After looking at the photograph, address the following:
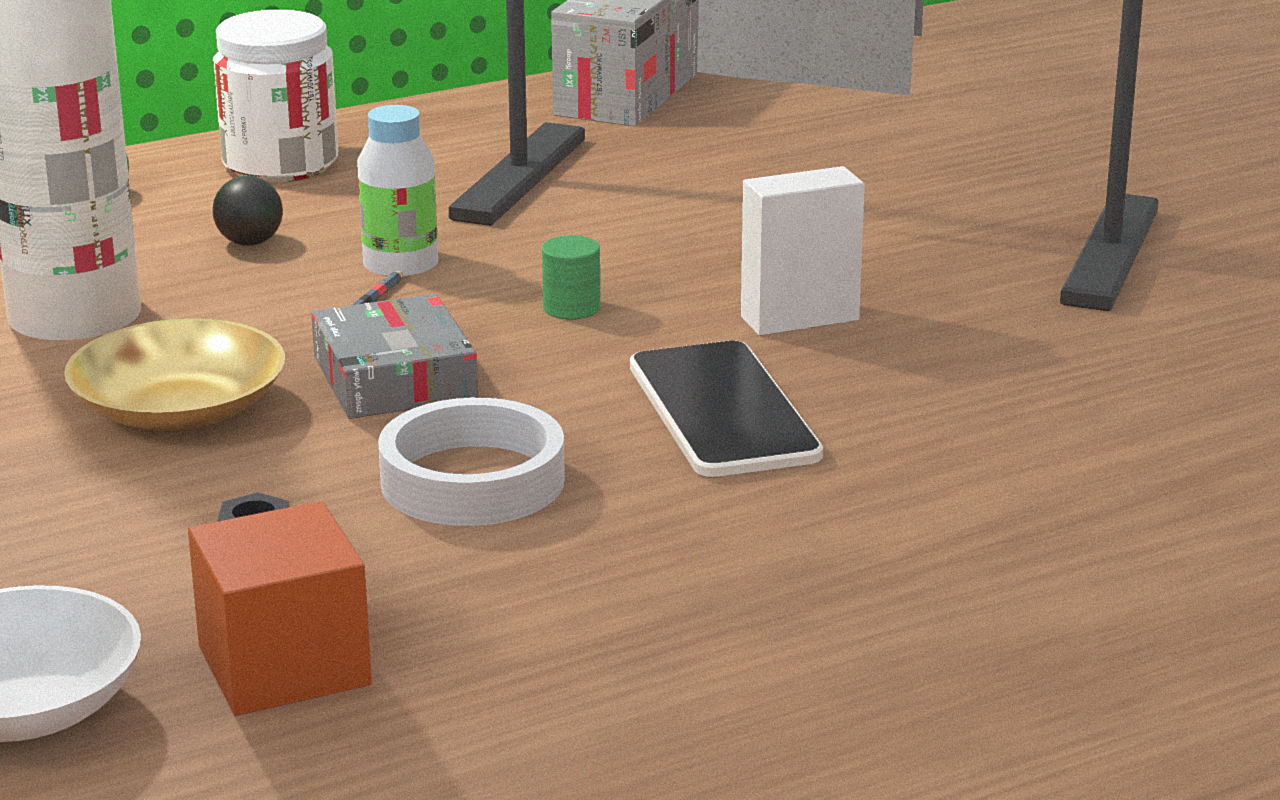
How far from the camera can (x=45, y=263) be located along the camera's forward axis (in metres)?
1.394

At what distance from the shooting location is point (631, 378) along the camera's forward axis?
1.369 metres

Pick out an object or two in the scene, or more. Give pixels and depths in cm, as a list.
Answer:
- phone [725, 409]: 131.6 cm
- box [621, 56]: 170.6 cm

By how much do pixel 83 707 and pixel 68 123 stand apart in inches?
17.10

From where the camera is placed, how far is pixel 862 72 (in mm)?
1509

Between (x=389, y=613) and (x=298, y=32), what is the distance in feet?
1.887

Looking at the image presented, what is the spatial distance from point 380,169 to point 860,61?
0.295 meters

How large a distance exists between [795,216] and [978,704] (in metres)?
0.394

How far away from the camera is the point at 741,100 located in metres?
1.773

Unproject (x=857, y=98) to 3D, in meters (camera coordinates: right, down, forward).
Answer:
(0.154, -0.214, 1.776)

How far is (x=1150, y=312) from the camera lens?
56.91 inches

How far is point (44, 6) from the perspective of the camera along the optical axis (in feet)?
4.375

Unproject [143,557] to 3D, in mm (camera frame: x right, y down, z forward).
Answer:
(-237, 75, 1195)

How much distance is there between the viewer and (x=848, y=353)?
139.7 centimetres

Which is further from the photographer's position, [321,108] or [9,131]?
[321,108]

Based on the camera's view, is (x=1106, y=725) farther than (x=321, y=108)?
No

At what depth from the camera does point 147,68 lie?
6.734 feet

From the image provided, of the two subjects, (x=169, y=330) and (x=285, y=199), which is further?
(x=285, y=199)
